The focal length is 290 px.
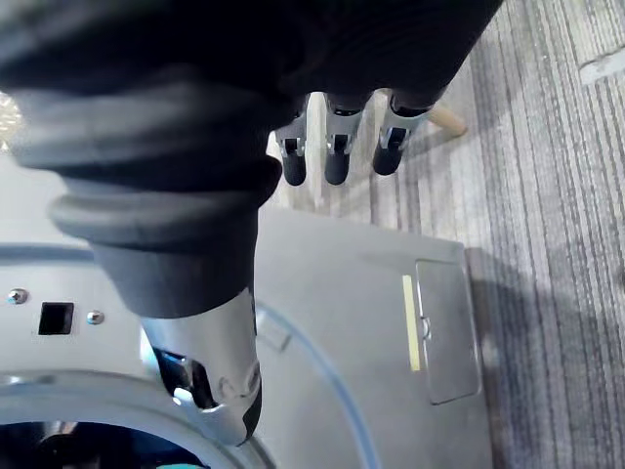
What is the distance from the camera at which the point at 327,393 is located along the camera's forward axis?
238 mm

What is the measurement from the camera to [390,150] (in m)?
0.15

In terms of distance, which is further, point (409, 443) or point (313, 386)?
point (409, 443)

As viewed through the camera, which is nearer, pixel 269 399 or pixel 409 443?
pixel 269 399

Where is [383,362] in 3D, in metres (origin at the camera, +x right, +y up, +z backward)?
(0.074, -0.111, -0.279)

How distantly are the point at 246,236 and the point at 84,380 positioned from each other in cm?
16.5

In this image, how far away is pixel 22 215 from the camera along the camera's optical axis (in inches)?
6.20

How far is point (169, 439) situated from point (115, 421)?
0.03m

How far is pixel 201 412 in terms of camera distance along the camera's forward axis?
0.07 m

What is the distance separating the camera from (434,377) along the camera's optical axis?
1.028 ft

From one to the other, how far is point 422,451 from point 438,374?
77 mm

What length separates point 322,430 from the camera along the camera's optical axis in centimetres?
22.8

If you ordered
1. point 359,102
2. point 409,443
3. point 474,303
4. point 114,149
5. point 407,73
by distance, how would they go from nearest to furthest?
1. point 114,149
2. point 407,73
3. point 359,102
4. point 409,443
5. point 474,303

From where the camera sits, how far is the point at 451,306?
14.14 inches

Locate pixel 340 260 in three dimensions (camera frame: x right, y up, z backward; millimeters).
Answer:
(33, -14, -278)

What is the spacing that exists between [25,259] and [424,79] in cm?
20.0

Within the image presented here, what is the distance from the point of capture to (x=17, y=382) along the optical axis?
0.15 m

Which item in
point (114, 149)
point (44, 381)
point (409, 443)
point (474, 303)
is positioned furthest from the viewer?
point (474, 303)

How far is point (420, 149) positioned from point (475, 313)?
0.819ft

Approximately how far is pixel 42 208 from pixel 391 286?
0.29m

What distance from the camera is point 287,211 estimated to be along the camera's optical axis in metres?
0.26

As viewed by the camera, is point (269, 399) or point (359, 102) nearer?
point (359, 102)

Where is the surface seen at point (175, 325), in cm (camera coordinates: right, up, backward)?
(-2.6, -1.6, -5.9)
